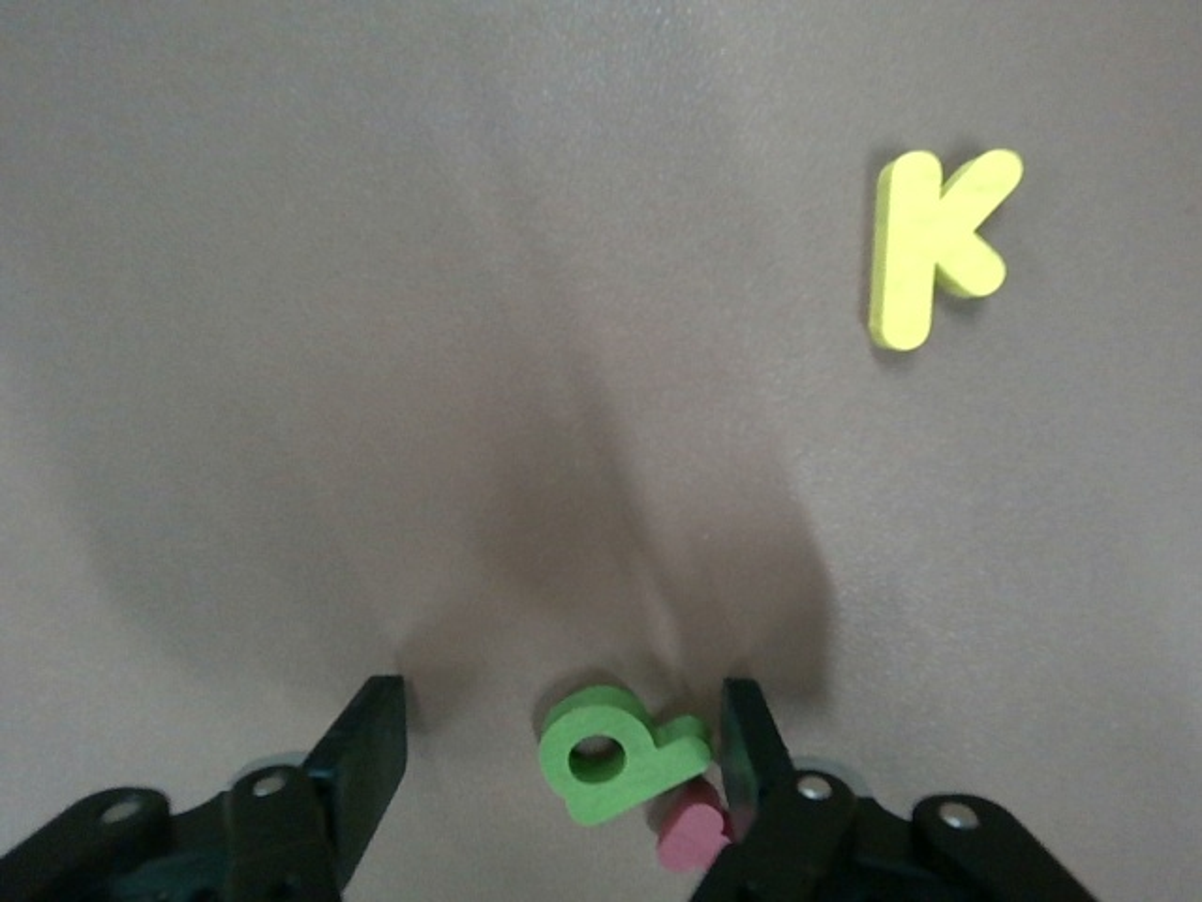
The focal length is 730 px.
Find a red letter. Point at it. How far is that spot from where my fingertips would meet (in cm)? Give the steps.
Where the fingertips would meet: at (561, 734), depth ≈ 16.4 cm
Red letter: at (688, 827), depth ≈ 14.5 cm
Ahead = object depth - fingertip depth = 14.5 - 16.4 = -1.9 cm
Right of the fingertips ≈ 2.7 cm
Down from the fingertips ≈ 1.2 cm
Total distance = sqrt(ahead^2 + right^2 + down^2) = sqrt((-1.9)^2 + 2.7^2 + 1.2^2) = 3.5 cm
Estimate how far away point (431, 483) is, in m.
0.143
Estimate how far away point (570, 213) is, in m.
0.133
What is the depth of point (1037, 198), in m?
0.128
